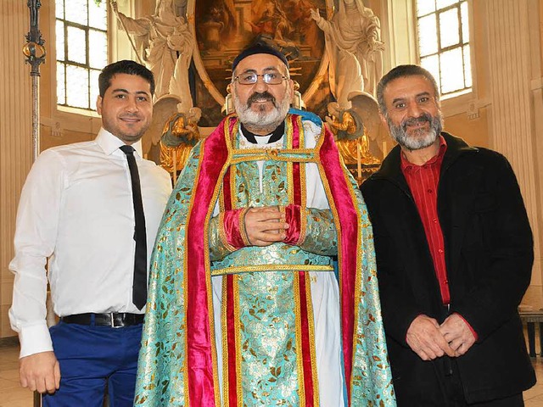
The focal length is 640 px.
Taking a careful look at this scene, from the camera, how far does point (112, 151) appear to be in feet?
9.91

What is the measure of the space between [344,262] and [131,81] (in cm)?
132

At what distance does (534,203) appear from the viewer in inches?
439

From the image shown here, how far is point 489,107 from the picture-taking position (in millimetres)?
12562

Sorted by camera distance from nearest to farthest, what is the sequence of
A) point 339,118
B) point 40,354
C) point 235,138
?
point 40,354 < point 235,138 < point 339,118

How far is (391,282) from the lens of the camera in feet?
9.12

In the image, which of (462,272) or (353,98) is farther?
(353,98)

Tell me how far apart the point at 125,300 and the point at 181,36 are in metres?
12.3

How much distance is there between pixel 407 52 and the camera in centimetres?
1502

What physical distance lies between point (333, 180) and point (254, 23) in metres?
12.5

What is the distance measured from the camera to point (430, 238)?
278 centimetres

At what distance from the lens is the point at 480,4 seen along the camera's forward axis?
1284cm

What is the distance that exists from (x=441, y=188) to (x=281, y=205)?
0.71m

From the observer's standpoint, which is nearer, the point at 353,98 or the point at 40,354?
the point at 40,354

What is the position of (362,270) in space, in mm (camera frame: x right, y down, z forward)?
(385, 285, 2693)

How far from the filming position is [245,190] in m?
2.89

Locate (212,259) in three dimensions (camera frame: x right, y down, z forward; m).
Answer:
(-0.25, 0.24, 2.75)

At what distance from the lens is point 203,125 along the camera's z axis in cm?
1423

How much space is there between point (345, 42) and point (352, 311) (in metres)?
12.2

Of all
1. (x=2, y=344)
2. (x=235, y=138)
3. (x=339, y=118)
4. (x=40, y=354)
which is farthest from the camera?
(x=339, y=118)

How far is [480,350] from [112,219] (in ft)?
5.47

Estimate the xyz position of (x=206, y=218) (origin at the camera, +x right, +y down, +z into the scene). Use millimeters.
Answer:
(-278, 64, 2732)

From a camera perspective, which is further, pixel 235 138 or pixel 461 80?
pixel 461 80
